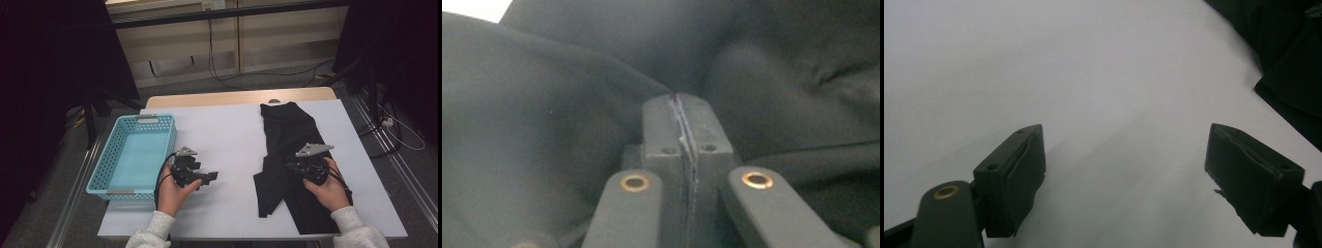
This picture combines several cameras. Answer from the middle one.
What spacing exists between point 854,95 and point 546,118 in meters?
0.11

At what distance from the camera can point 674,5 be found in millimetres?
136

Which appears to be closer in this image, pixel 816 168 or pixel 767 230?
pixel 767 230

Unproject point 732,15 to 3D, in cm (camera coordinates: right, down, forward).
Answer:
(2.9, -4.4, 14.2)

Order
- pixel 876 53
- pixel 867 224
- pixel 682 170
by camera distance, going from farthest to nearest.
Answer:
pixel 876 53 → pixel 867 224 → pixel 682 170

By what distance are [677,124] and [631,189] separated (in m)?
0.03

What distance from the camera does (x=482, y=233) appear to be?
10.6 centimetres

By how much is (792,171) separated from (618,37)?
0.254 ft

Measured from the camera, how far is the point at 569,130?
0.406ft

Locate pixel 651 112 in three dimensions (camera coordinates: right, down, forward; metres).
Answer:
(-0.003, -0.003, 0.103)

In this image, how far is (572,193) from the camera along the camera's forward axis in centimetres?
12.1

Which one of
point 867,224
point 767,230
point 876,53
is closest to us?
point 767,230

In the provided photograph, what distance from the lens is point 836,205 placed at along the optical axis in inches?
4.62

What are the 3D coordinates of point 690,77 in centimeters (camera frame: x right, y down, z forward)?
(1.2, -1.9, 14.4)

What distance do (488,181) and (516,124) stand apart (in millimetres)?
20

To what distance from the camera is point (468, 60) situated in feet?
0.40

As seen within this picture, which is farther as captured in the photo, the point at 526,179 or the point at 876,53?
the point at 876,53

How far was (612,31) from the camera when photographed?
13.4 cm

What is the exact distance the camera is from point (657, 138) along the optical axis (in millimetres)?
86

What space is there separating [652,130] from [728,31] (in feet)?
0.24

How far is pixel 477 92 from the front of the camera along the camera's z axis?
0.364ft

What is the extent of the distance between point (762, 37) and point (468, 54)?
4.41 inches

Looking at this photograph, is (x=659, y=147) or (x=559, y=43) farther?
(x=559, y=43)
